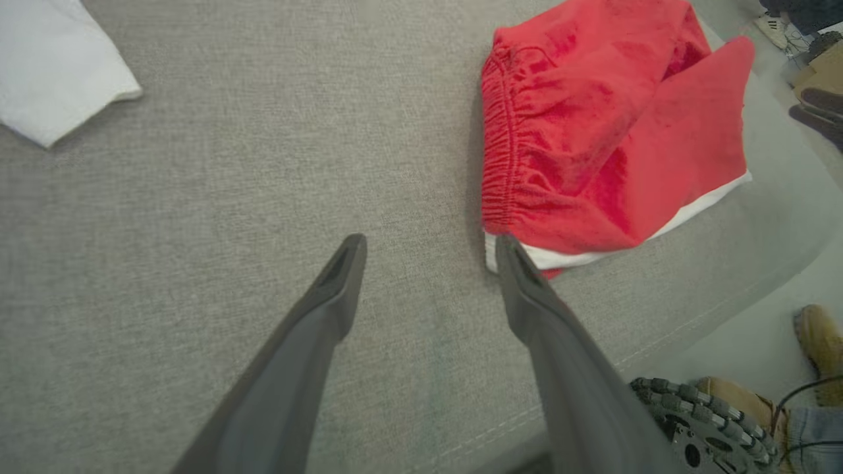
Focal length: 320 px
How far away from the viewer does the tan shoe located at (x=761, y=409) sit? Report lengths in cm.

53.6 centimeters.

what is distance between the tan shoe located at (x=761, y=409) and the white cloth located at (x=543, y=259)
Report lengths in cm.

75.2 centimeters.

